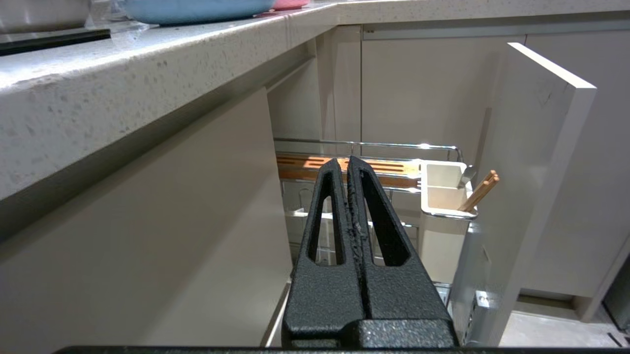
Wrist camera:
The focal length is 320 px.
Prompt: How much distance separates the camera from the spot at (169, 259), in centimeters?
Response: 25.9

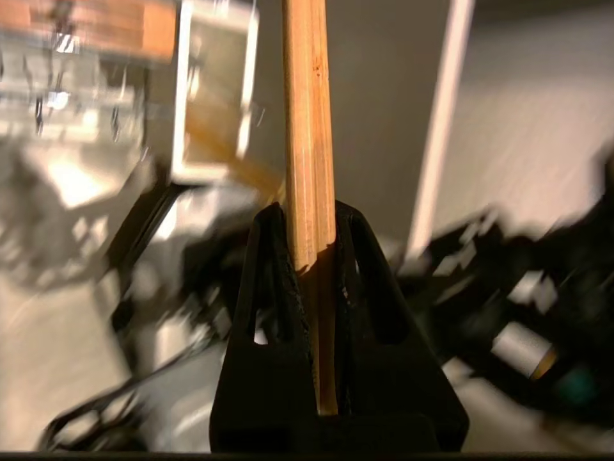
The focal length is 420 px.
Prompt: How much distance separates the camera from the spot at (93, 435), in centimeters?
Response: 44.4

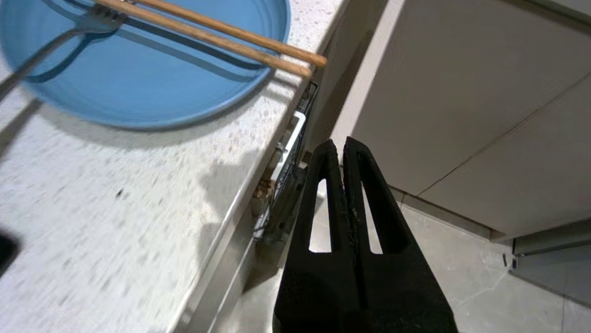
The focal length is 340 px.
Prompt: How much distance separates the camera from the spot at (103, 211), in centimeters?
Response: 22.1

